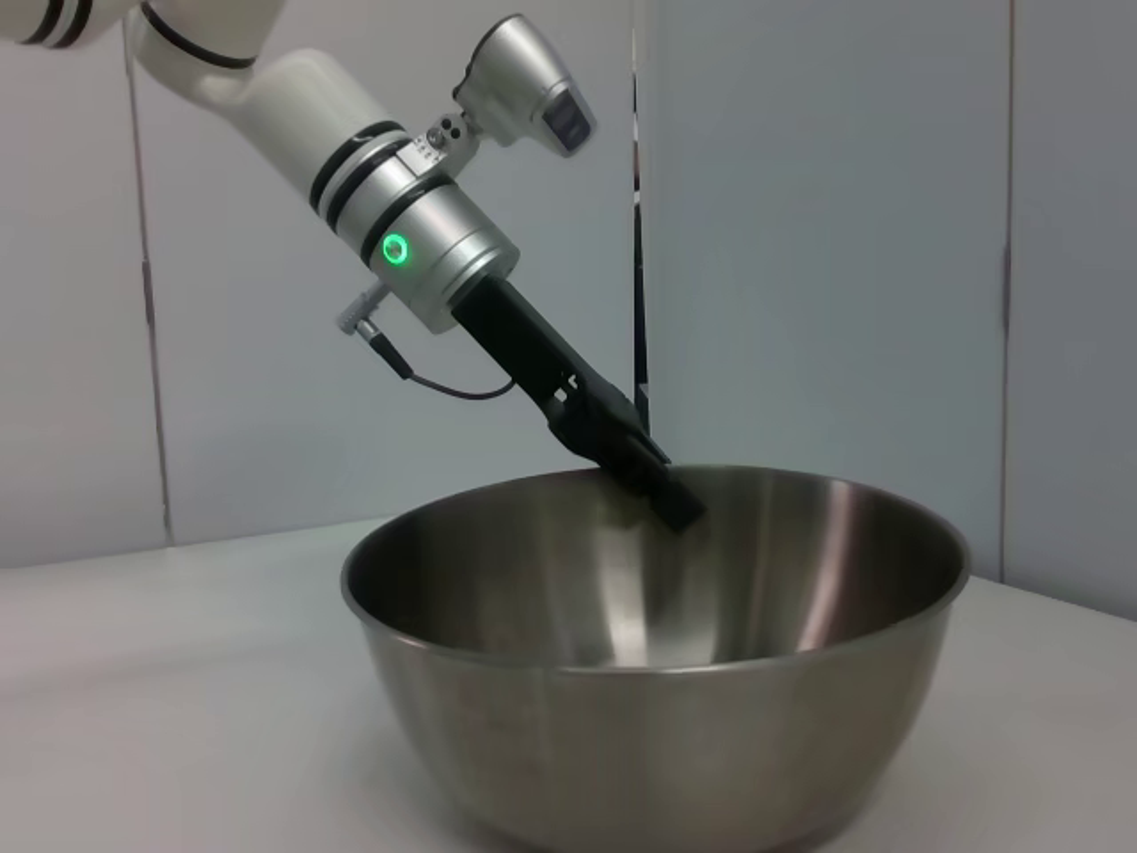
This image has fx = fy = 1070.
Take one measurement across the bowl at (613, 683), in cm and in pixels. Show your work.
Actual span ≈ 17.9 cm
Edge pixels: (375, 660), (937, 660)
Span in pixels = 937 − 375 = 562 px
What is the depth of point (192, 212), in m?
0.801
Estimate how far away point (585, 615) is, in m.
0.503
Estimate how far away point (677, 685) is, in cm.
29.7
